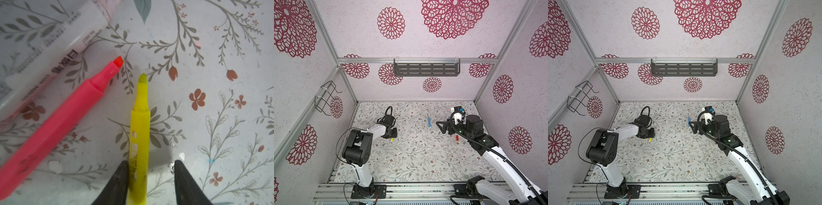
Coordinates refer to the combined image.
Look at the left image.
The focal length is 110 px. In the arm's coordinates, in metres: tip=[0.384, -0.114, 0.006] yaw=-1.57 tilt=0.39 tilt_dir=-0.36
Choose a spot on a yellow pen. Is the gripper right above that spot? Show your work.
Yellow pen: pixel (139, 127)
Where the gripper would land: (151, 162)
Error right in the picture ≈ -0.010 m
Error up in the picture ≈ 0.035 m
Picture right, in the arm's axes = (cos(yaw), sin(yaw)) = (cos(-1.57), sin(-1.57)) = (0.001, -1.000)
Picture up, in the arm's axes = (-sin(yaw), cos(yaw)) = (1.000, 0.001)
Move = error right * picture right + error up * picture up = -0.010 * (0.001, -1.000) + 0.035 * (1.000, 0.001) = (0.035, 0.010) m
Target = tip + move = (0.384, -0.114) + (0.035, 0.010) = (0.419, -0.104) m
Length of the move = sqrt(0.035^2 + 0.010^2) = 0.036 m
Lined up (within 0.02 m)? 0.036 >= 0.02, so no
